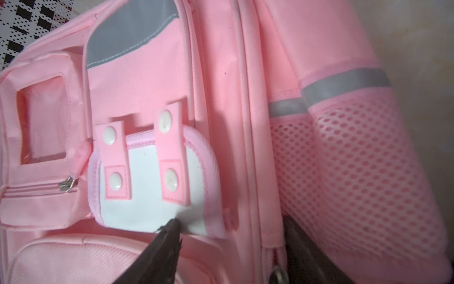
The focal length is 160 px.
Query: To aim at the white pouch at <147, 196>, where should the TCP go, across and up or down?
Result: It needs 5.3 cm to the left and 0.9 cm up.
Query: How far does the white pouch at <147, 196> lie from the point of view of this shot?
Result: It's 10.6 cm away.
